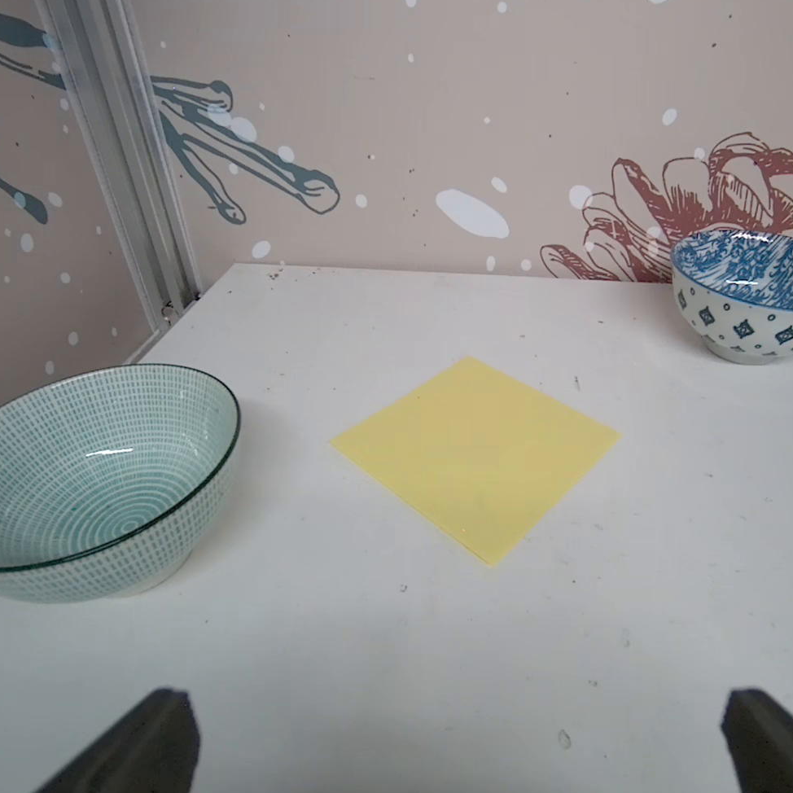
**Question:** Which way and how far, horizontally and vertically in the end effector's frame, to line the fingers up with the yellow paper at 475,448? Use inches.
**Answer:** right by 0.3 inches, down by 2.8 inches

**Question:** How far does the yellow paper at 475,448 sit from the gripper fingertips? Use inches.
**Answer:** about 8.3 inches

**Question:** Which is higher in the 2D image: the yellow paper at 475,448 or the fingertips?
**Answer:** the yellow paper at 475,448

